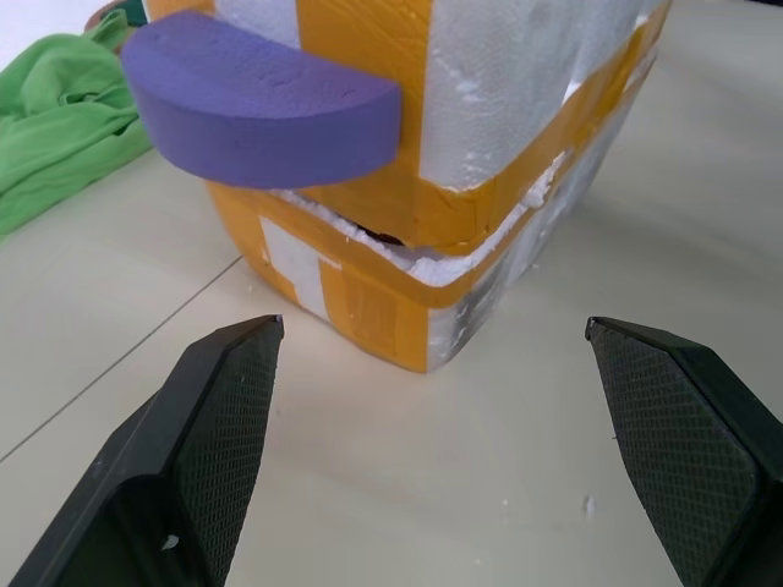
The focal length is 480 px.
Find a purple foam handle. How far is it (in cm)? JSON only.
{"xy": [246, 110], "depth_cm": 12.4}
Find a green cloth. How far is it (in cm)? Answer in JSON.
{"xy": [71, 129], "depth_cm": 38.7}
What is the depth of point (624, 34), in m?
0.214
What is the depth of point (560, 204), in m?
0.308
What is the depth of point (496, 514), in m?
0.228
